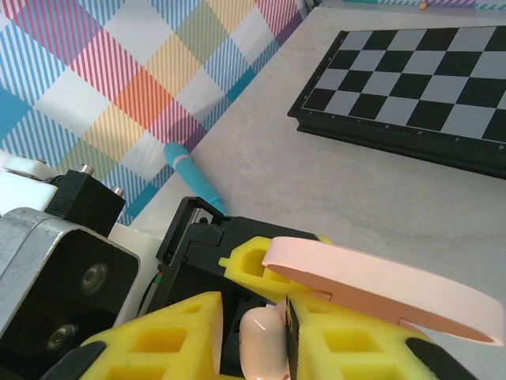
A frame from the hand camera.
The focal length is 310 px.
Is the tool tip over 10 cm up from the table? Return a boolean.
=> True.
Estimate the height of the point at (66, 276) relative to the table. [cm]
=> 33.1
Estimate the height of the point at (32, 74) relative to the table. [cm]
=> 27.7
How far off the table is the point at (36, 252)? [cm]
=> 34.1
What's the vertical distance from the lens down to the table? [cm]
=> 37.7
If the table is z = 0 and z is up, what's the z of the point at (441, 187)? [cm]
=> 0.0
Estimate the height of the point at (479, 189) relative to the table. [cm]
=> 0.0
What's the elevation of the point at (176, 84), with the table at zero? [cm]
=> 8.9
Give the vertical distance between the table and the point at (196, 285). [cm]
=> 27.1
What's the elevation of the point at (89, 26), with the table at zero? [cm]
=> 26.3
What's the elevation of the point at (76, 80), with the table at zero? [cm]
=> 22.7
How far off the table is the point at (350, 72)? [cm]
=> 4.2
